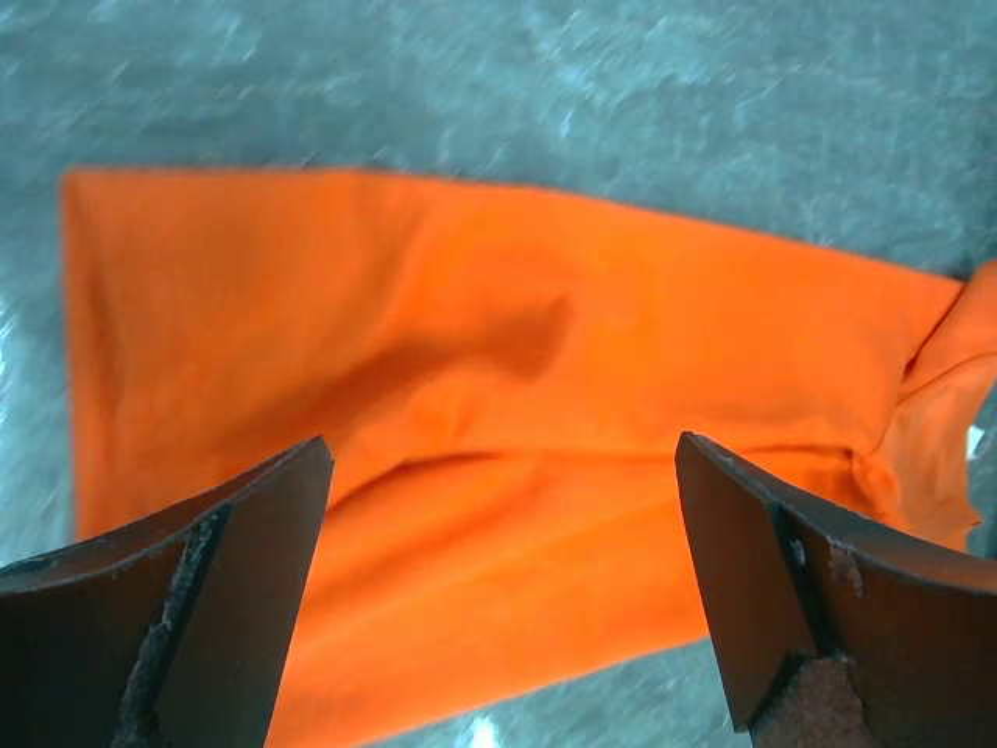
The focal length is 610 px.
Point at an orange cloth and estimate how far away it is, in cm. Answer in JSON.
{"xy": [500, 354], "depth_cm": 22.4}
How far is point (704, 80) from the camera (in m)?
0.28
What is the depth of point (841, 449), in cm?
34.0
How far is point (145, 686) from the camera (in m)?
0.07
